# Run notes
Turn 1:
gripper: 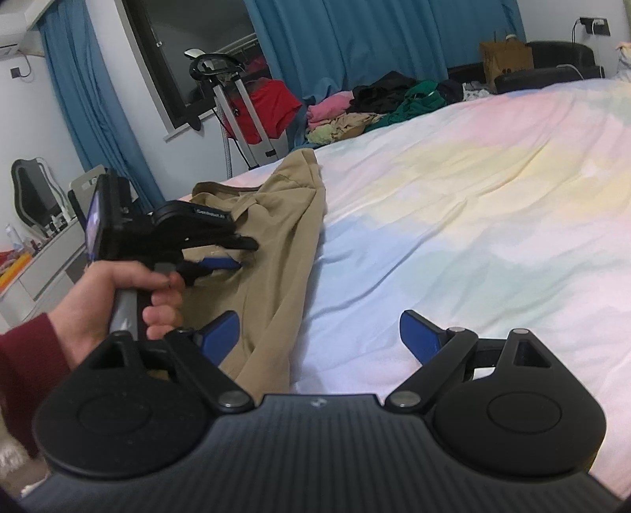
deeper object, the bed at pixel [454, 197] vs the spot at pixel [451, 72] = spot at pixel [451, 72]
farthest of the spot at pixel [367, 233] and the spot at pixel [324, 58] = spot at pixel [324, 58]
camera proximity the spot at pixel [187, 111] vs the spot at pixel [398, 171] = spot at pixel [398, 171]
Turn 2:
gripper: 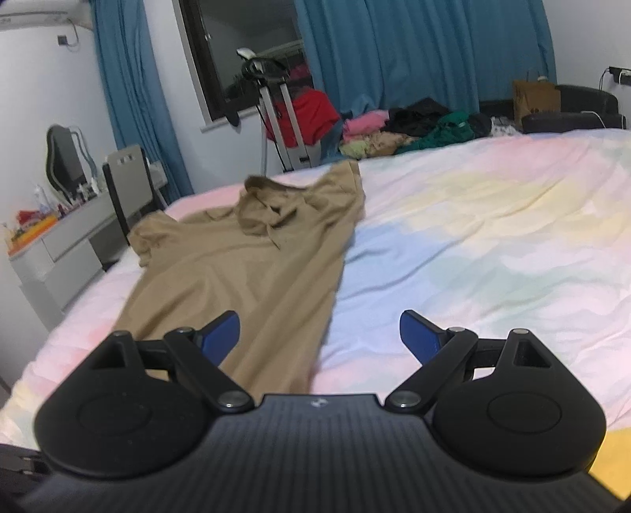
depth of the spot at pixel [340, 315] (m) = 0.30
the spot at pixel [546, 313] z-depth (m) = 0.22
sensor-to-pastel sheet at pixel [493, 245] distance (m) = 0.33
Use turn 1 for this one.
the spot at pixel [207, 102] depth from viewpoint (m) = 1.58
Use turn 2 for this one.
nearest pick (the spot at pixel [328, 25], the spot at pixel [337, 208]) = spot at pixel [337, 208]
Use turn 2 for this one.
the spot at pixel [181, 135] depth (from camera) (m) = 1.80
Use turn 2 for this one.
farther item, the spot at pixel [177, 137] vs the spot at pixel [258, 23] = spot at pixel [177, 137]
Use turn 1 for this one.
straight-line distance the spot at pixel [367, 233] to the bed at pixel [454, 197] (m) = 0.12
